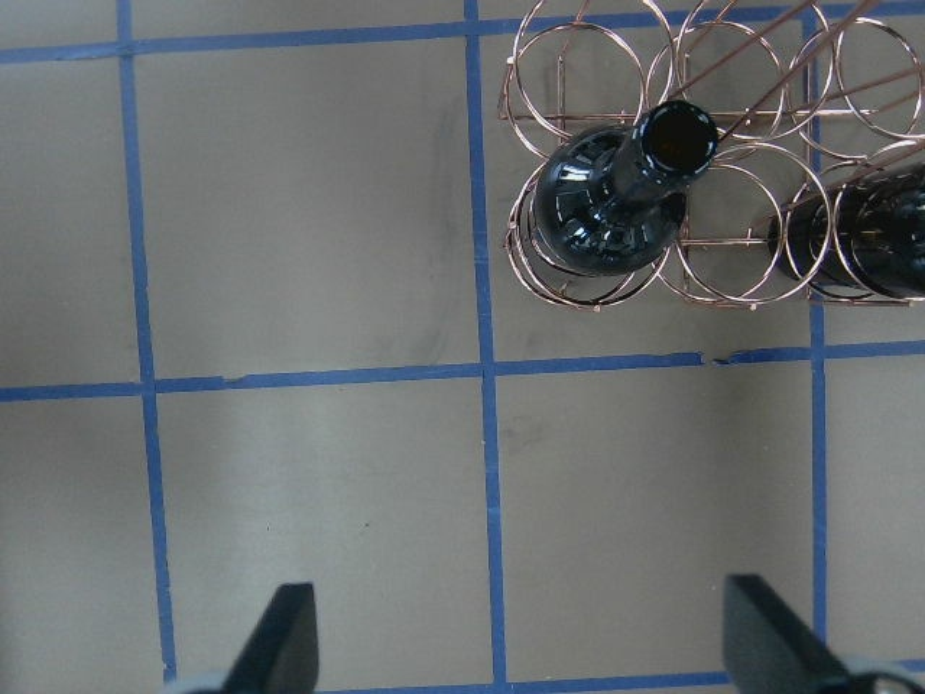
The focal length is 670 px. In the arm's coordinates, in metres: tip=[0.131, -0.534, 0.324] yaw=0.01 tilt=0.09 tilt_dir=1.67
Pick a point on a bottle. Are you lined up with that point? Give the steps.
Bottle: pixel (612, 188)
Spot straight below the gripper: (488, 425)
Error right in the picture: about 0.047 m
Error up in the picture: about 0.123 m
Picture right, in the arm's axes = (cos(yaw), sin(yaw)) = (cos(0.01), sin(0.01)) = (1.000, 0.010)
Picture up, in the arm's axes = (-sin(yaw), cos(yaw)) = (-0.010, 1.000)
Move = error right * picture right + error up * picture up = 0.047 * (1.000, 0.010) + 0.123 * (-0.010, 1.000) = (0.046, 0.123) m
Target = tip + move = (0.131, -0.534) + (0.046, 0.123) = (0.177, -0.411) m
Length of the move = sqrt(0.046^2 + 0.123^2) = 0.131 m
Lined up (within 0.02 m)? 0.131 >= 0.02, so no
